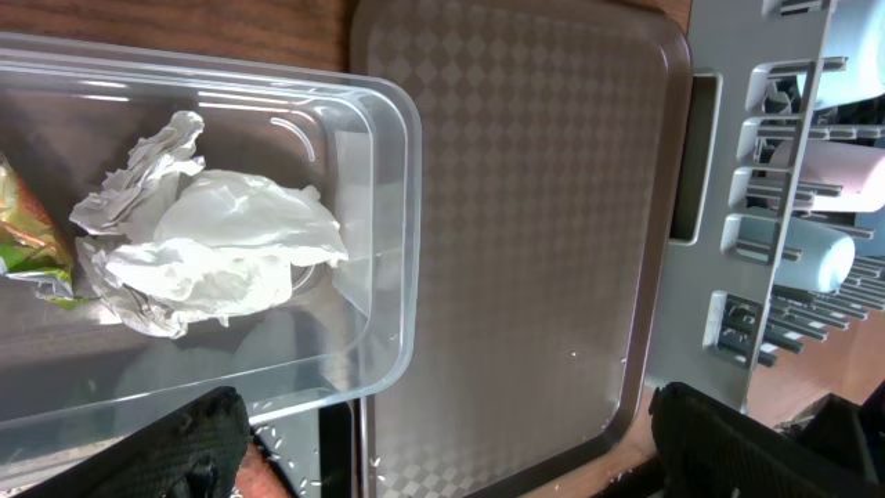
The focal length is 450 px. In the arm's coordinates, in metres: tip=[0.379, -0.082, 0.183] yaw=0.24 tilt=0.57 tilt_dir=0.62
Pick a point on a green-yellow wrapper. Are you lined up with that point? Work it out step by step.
Green-yellow wrapper: pixel (35, 253)
Going straight down, the gripper lands at: (296, 258)
Error right in the picture: about -0.093 m
Error up in the picture: about 0.010 m
Picture right, in the arm's axes = (cos(yaw), sin(yaw)) = (cos(0.24), sin(0.24)) = (0.971, 0.238)
Picture up, in the arm's axes = (-sin(yaw), cos(yaw)) = (-0.238, 0.971)
Move = error right * picture right + error up * picture up = -0.093 * (0.971, 0.238) + 0.010 * (-0.238, 0.971) = (-0.093, -0.012) m
Target = tip + move = (0.379, -0.082) + (-0.093, -0.012) = (0.286, -0.094) m
Length of the move = sqrt((-0.093)^2 + (-0.012)^2) = 0.094 m
Lined up (within 0.02 m)? 0.094 >= 0.02, so no
